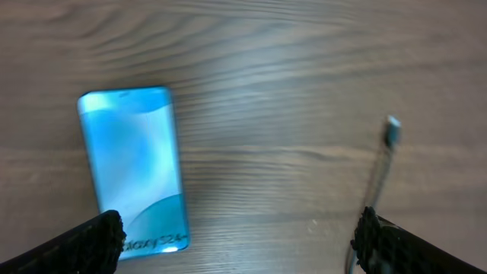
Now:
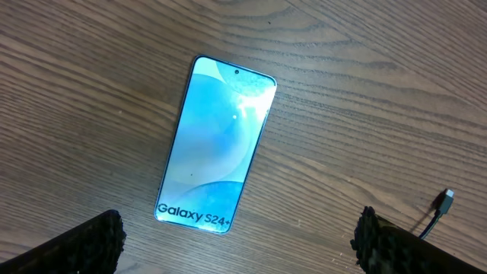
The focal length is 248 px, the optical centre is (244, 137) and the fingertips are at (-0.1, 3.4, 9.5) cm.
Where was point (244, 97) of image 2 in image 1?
[143, 115]
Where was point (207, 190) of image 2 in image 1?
[150, 214]
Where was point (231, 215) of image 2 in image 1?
[184, 228]
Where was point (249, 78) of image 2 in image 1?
[138, 96]
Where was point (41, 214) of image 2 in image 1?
out of view
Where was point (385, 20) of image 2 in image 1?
out of view
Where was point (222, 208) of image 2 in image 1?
[172, 225]
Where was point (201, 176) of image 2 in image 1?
[137, 204]
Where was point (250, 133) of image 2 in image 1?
[164, 145]
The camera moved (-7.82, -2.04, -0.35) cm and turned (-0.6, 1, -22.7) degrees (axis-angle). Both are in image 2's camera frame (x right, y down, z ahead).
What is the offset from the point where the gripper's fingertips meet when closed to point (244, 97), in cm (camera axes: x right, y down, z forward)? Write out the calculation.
Match in image 1: (143, 115)
Lens distortion: small
With the camera's turn undone = (143, 115) rotated by (0.6, -1, 22.7) degrees = (155, 74)
Disparity in x = 155 - 244 = -89 px
Pixels from centre = 155 - 244 = -89 px
Depth = (focal length * move right - pixels from centre * move ahead) / disparity = (248 * (-7.82) - (-89) * (-0.35)) / (-89) = (-1939.36 - 31.15) / (-89) = -1970.51 / (-89) = 22.1 cm
Right of the camera = (x - centre x) * depth / focal length = (244 - 244) * 22.1 / 248 = 0.0 cm
Down from the camera = (y - centre y) * depth / focal length = (97 - 137) * 22.1 / 248 = -3.6 cm
From the fingertips = (right, down, depth) - fingertips = (0.0, -3.6, 22.1) - (-0.1, 3.4, 9.5) = (0.1, -7.0, 12.6) cm
Would closing now pinch that exact spot? no
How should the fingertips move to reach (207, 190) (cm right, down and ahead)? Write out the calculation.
Match in image 1: (150, 214)
Lens distortion: small
With the camera's turn undone = (150, 214) rotated by (0.6, -1, 22.7) degrees = (123, 169)
Disparity in x = 123 - 207 = -84 px
Pixels from centre = 123 - 244 = -121 px
Depth = (focal length * move right - pixels from centre * move ahead) / disparity = (248 * (-7.82) - (-121) * (-0.35)) / (-84) = (-1939.36 - 42.35) / (-84) = -1981.71 / (-84) = 23.6 cm
Right of the camera = (x - centre x) * depth / focal length = (207 - 244) * 23.6 / 248 = -3.5 cm
Down from the camera = (y - centre y) * depth / focal length = (190 - 137) * 23.6 / 248 = 5.0 cm
From the fingertips = (right, down, depth) - fingertips = (-3.5, 5.0, 23.6) - (-0.1, 3.4, 9.5) = (-3.4, 1.6, 14.1) cm
Would closing now pinch that exact spot? no
